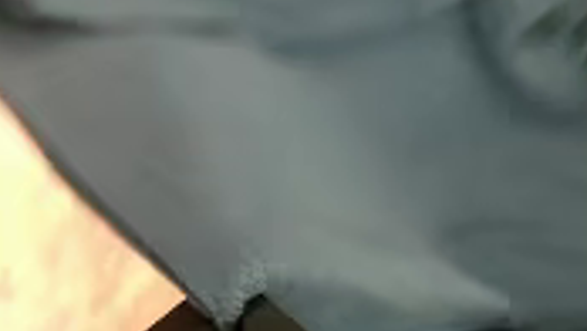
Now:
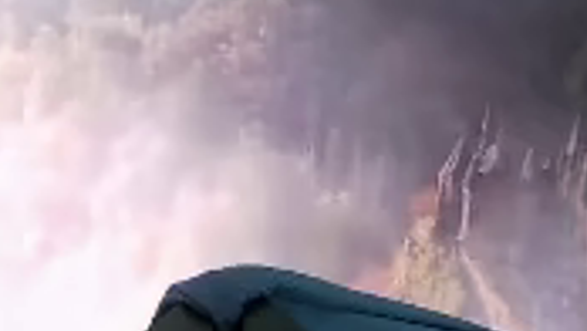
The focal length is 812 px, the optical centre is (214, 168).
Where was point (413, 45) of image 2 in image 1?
out of view
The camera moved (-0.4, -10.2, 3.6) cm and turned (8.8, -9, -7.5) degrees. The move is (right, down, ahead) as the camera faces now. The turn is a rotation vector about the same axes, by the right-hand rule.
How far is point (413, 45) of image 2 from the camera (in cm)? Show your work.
Same point in image 1: out of view, so can't triangulate
Depth ~ 50.3 cm
